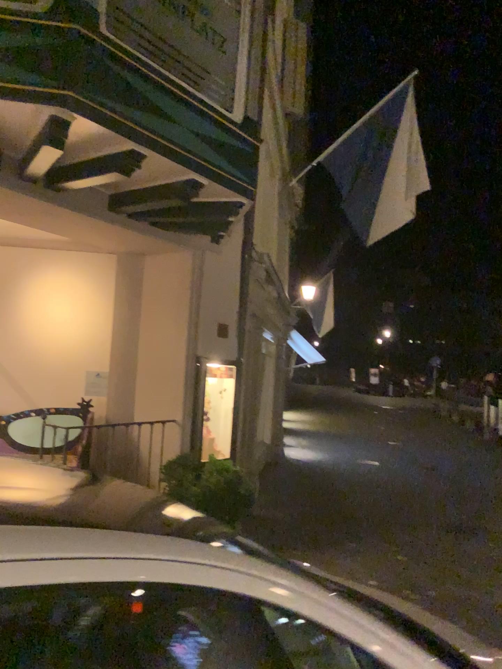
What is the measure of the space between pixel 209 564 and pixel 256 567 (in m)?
0.12

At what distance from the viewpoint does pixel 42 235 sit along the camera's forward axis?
485 cm

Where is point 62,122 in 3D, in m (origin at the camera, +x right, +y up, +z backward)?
(-1.03, 1.12, -3.06)

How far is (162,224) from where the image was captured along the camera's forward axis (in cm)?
464

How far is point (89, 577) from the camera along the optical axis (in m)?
0.88

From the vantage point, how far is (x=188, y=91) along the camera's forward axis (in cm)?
370

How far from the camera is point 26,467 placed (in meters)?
1.39

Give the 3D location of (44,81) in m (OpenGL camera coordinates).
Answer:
(-1.09, 1.30, -2.94)

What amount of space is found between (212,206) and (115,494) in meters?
3.43

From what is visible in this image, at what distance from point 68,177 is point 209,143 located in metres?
0.99

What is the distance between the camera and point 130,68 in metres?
3.27

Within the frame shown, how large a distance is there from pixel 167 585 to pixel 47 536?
217 millimetres

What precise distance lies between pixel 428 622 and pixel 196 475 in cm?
278

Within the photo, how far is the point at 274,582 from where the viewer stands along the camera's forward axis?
3.47ft

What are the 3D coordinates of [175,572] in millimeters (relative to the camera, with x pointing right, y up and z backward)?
(-128, -421, -955)

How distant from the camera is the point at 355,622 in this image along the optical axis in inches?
42.5

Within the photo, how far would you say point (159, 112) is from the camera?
348 cm
